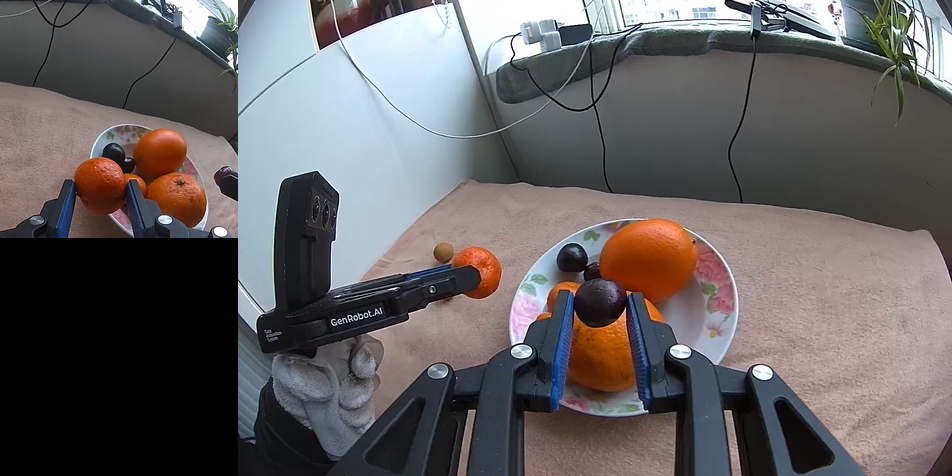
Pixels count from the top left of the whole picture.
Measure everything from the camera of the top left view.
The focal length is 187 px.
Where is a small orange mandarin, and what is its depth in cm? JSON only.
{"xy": [99, 184], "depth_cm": 11.1}
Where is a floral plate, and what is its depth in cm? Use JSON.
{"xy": [105, 138], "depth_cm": 23.1}
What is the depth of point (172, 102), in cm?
54.3
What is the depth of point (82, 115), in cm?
29.1
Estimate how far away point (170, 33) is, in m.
0.38
